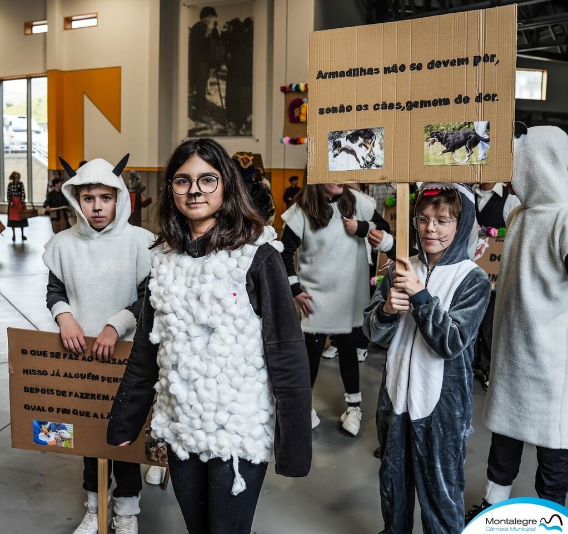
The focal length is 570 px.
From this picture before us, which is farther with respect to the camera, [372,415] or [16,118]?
[16,118]

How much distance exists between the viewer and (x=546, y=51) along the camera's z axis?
15.0 m

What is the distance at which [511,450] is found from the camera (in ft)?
7.22

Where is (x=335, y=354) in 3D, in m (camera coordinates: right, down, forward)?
(0.42, 0.72, 4.71)

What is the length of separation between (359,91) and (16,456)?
8.09 feet

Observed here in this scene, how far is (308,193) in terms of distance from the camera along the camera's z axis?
3.11m

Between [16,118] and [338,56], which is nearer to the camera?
[338,56]

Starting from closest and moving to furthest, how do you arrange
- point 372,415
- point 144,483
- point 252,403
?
1. point 252,403
2. point 144,483
3. point 372,415

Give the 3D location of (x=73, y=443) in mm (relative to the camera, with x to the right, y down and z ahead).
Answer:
(-767, 642, 2082)

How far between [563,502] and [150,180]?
12622 mm

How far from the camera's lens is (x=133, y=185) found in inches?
488

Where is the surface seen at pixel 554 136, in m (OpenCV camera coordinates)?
(1.00, -0.48, 2.10)

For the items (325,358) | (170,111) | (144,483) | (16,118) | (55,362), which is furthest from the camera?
(16,118)

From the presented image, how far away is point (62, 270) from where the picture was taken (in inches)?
85.3

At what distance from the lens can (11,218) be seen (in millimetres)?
11641

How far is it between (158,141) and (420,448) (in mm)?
12687

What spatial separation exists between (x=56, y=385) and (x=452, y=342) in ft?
4.55

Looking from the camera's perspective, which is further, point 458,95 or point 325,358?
point 325,358

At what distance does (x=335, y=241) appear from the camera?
10.3 feet

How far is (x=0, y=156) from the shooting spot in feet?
59.0

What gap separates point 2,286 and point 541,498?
21.8 ft

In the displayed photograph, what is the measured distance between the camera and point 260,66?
1228 centimetres

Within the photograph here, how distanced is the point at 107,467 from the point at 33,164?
17.4 m
